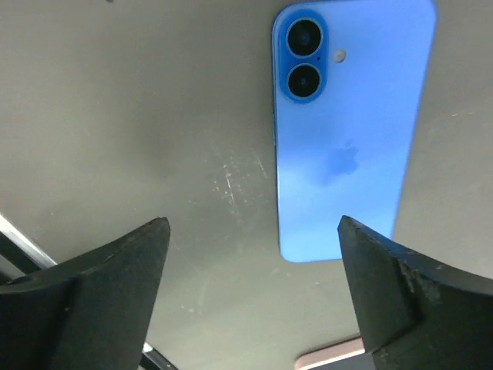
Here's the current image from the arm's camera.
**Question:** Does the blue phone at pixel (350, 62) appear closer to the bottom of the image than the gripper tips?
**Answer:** No.

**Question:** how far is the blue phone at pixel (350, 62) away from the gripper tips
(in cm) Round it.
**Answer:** 9 centimetres.

